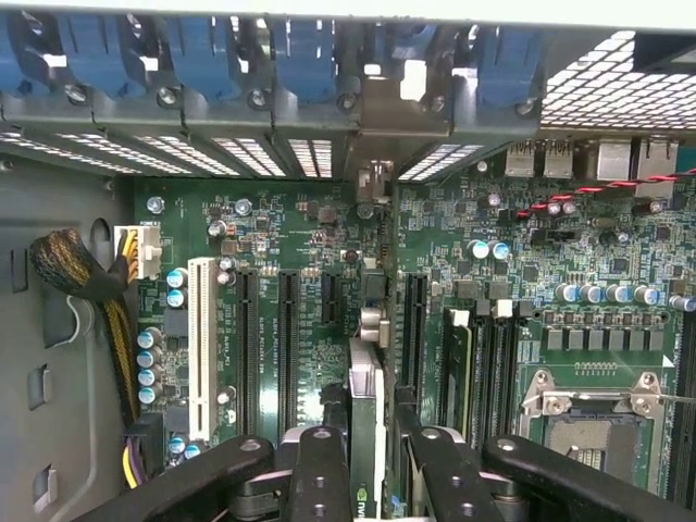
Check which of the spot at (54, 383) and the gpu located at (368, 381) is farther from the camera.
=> the spot at (54, 383)
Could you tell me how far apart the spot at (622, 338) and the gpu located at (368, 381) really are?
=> approx. 5.9 inches
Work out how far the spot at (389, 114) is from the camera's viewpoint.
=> approx. 3.9 inches
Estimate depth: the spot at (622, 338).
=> approx. 8.3 inches
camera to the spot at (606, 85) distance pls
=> approx. 4.6 inches
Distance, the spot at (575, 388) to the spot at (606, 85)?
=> approx. 6.2 inches
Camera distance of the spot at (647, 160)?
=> approx. 7.1 inches
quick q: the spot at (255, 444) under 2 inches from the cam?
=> no
